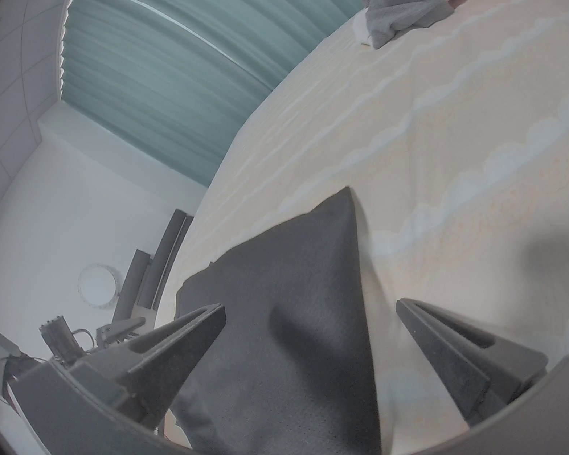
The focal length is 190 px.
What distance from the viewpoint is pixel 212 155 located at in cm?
206.0

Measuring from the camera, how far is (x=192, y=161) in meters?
2.188

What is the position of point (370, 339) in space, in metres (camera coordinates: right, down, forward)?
(0.039, 0.054, 0.077)

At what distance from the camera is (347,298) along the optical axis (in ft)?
0.289

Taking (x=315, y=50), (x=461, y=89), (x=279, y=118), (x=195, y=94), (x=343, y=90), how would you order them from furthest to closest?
(x=195, y=94)
(x=315, y=50)
(x=279, y=118)
(x=343, y=90)
(x=461, y=89)

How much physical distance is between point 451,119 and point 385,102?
7.5 cm

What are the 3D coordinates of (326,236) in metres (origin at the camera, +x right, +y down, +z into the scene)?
(0.026, 0.006, 0.115)

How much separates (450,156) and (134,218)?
8.760 feet

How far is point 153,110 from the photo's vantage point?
5.108 feet

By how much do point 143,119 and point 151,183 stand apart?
2.541 feet

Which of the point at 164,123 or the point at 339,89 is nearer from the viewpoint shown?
the point at 339,89

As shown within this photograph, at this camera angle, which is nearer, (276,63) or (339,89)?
(339,89)

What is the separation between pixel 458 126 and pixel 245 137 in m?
0.788

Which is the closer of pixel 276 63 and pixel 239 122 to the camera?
pixel 276 63

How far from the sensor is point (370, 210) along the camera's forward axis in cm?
10.8

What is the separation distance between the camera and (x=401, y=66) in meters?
0.130

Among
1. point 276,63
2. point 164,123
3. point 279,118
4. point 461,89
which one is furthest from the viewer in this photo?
point 164,123

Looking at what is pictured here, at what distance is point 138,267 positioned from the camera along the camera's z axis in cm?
179.7

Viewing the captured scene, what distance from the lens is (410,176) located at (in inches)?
3.62

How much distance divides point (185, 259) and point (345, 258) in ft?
2.017

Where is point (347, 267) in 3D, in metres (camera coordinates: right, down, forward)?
(0.034, 0.022, 0.097)

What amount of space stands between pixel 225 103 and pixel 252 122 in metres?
0.866

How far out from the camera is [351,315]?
0.083 m
